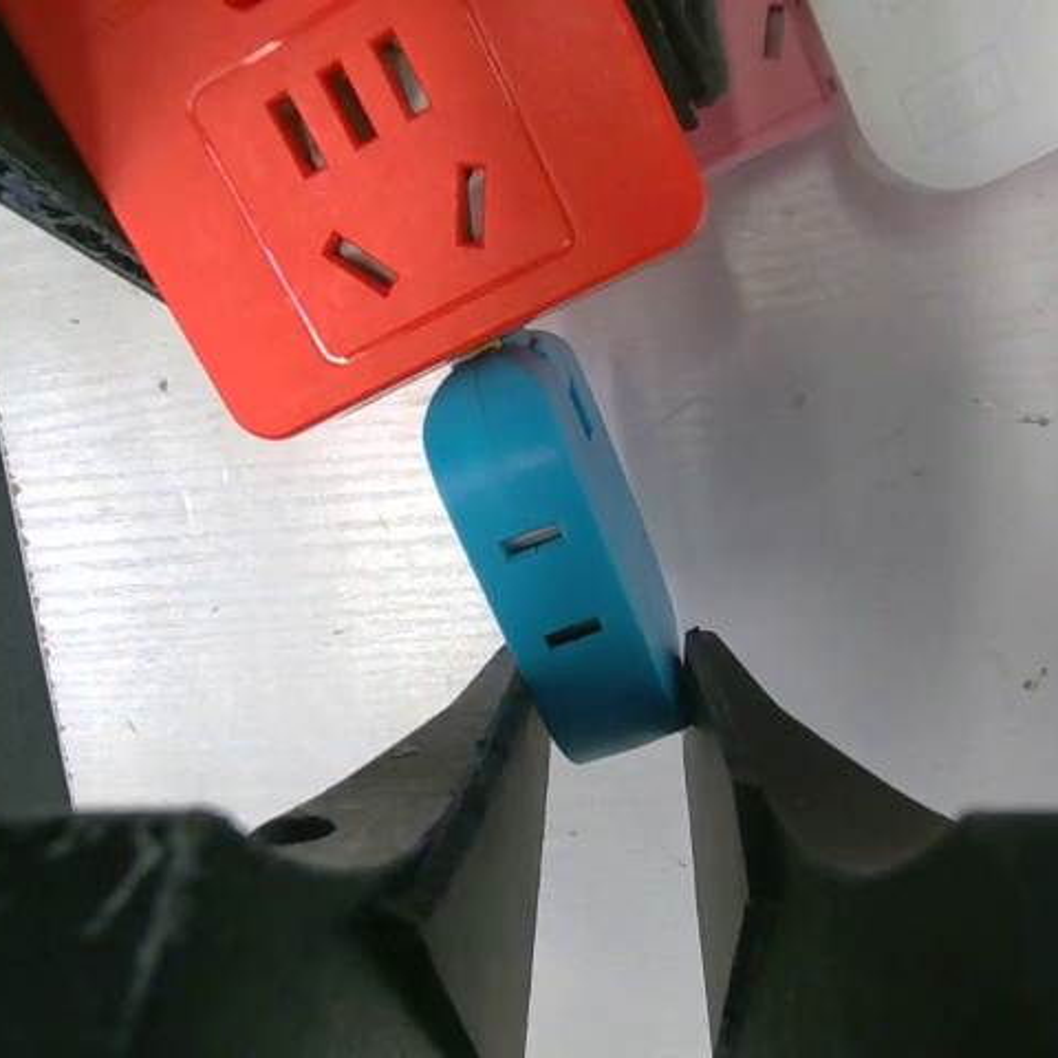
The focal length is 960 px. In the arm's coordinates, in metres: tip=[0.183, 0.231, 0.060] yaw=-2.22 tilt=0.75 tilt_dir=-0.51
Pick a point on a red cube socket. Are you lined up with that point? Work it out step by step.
Red cube socket: at (389, 166)
Going straight down, the gripper lands at: (619, 651)
Error right in the image: about -0.018 m
Error up in the image: about 0.063 m
Image right, in the arm's axes = (cos(yaw), sin(yaw)) = (cos(-2.22), sin(-2.22)) = (-0.605, -0.797)
Image up, in the arm's axes = (-sin(yaw), cos(yaw)) = (0.797, -0.605)
Move = error right * image right + error up * image up = -0.018 * (-0.605, -0.797) + 0.063 * (0.797, -0.605) = (0.061, -0.024) m
Target = tip + move = (0.183, 0.231) + (0.061, -0.024) = (0.244, 0.207) m
Distance to move = sqrt(0.061^2 + (-0.024)^2) = 0.066 m
Lined up (within 0.02 m)? 0.066 >= 0.02, so no
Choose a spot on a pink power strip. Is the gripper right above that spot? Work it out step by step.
Pink power strip: at (779, 104)
Going straight down, the gripper lands at: (619, 651)
Error right in the image: about 0.024 m
Error up in the image: about 0.090 m
Image right, in the arm's axes = (cos(yaw), sin(yaw)) = (cos(-2.22), sin(-2.22)) = (-0.605, -0.797)
Image up, in the arm's axes = (-sin(yaw), cos(yaw)) = (0.797, -0.605)
Move = error right * image right + error up * image up = 0.024 * (-0.605, -0.797) + 0.090 * (0.797, -0.605) = (0.057, -0.074) m
Target = tip + move = (0.183, 0.231) + (0.057, -0.074) = (0.240, 0.157) m
Distance to move = sqrt(0.057^2 + (-0.074)^2) = 0.093 m
Lined up (within 0.02 m)? 0.093 >= 0.02, so no
